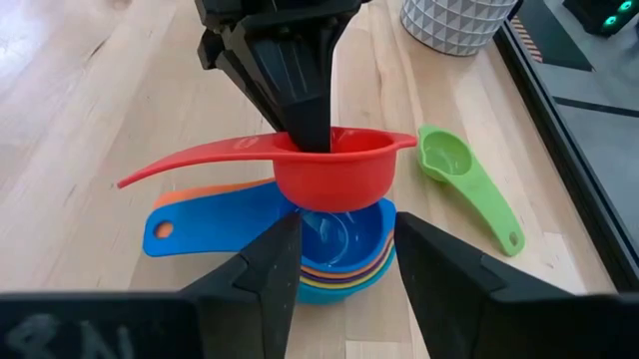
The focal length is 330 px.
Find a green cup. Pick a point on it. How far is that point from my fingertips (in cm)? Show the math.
Where the fingertips would meet: at (349, 234), depth: about 10.9 cm
Green cup: at (461, 179), depth: about 28.1 cm
Ahead = object depth - fingertip depth = 28.1 - 10.9 = 17.2 cm
Right of the fingertips: about 11.4 cm
Down from the fingertips: about -1.9 cm
Distance = sqrt(ahead^2 + right^2 + down^2) = sqrt(17.2^2 + 11.4^2 + (-1.9)^2) = 20.7 cm
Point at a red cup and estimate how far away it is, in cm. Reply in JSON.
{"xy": [334, 171], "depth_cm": 12.0}
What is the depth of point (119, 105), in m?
0.276
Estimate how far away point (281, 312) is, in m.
0.078
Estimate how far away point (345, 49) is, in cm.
38.8
